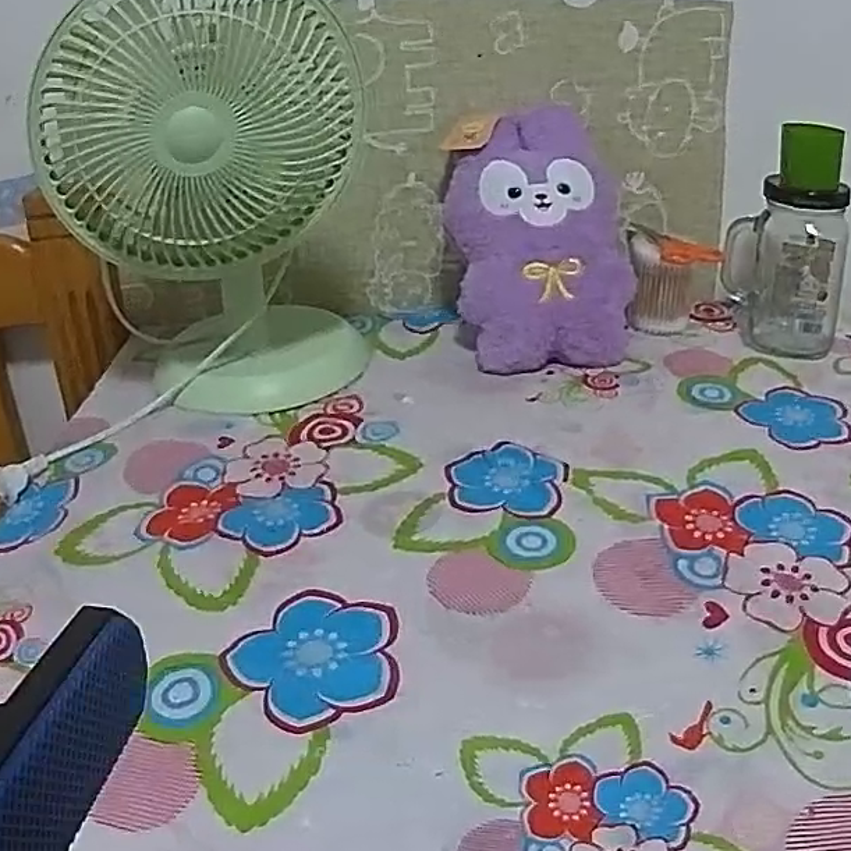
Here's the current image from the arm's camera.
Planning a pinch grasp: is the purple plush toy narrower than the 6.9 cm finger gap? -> No.
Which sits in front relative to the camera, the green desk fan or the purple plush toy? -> The green desk fan.
